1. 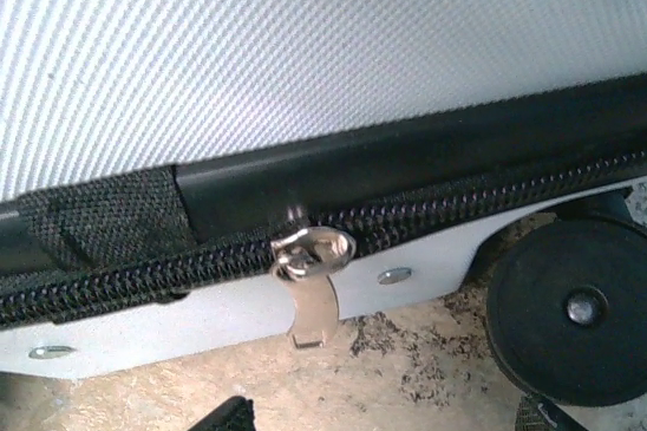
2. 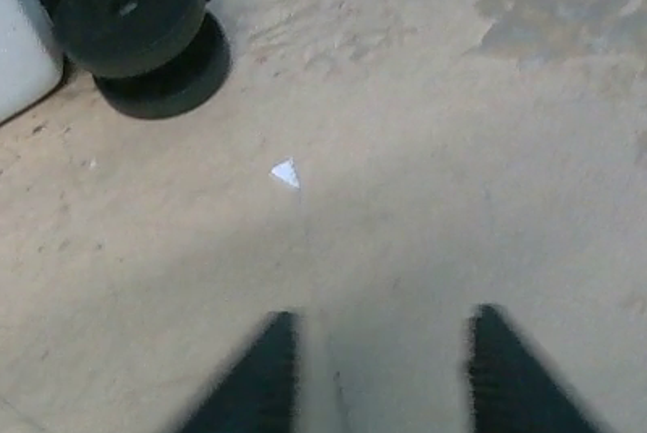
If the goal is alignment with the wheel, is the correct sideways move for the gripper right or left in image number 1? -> right
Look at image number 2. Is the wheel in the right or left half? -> left
